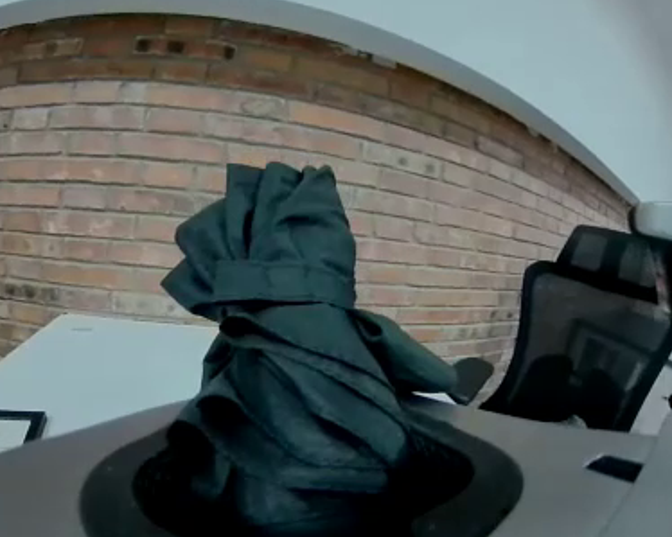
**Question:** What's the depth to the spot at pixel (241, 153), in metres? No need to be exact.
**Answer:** 0.51 m

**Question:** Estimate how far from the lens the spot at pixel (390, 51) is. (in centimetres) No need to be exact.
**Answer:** 49 cm

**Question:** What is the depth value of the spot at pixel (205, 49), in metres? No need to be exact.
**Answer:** 0.43 m

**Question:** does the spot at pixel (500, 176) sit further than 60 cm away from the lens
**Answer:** yes

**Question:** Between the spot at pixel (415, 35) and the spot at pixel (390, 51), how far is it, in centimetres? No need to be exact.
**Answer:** 7 cm

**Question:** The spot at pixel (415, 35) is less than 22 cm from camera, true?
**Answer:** no

